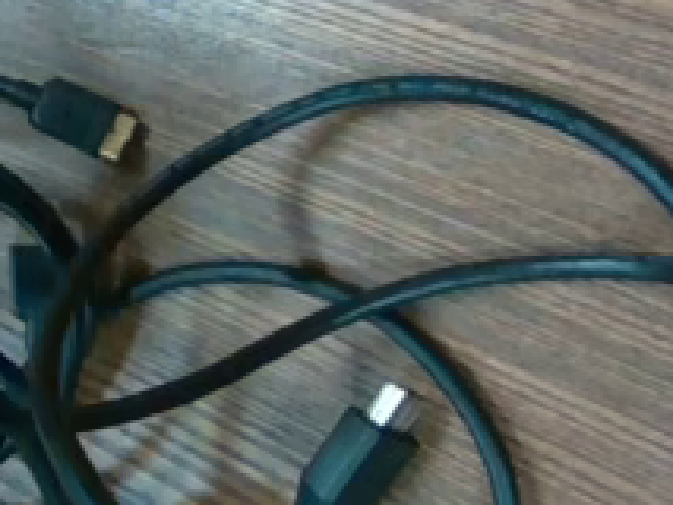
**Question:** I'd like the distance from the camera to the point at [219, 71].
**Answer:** It's about 0.253 m away.

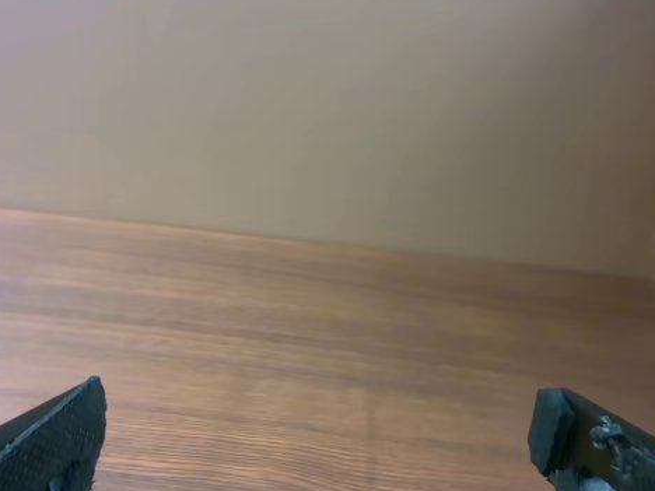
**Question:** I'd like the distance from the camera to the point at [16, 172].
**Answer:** It's about 0.599 m away.

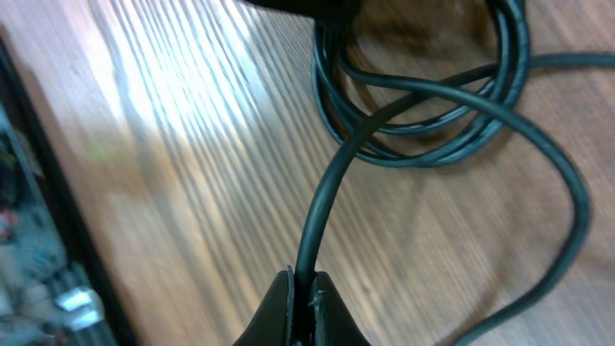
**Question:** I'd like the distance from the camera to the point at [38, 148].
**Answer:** It's about 0.275 m away.

